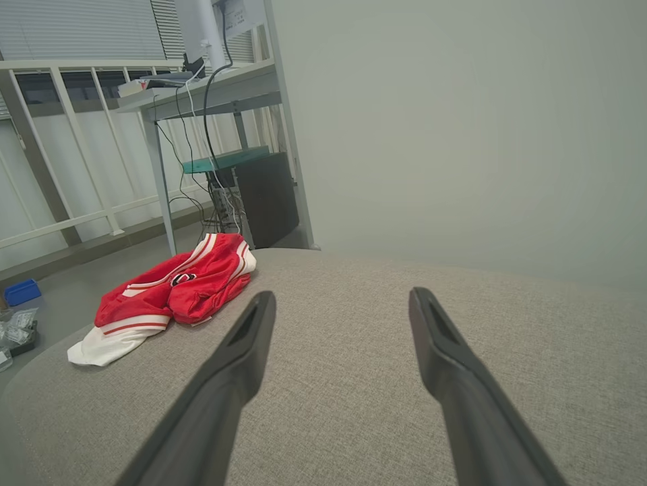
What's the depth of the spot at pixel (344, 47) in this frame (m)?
Depth: 0.757 meters.

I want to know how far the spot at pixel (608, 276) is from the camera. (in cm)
Maybe 58.6 centimeters.

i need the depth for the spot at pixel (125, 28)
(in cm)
Approximately 231.3 centimeters.

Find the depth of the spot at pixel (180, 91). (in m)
Somewhere near 1.179 meters.

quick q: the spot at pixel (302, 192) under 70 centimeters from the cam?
no

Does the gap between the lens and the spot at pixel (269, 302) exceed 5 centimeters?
yes

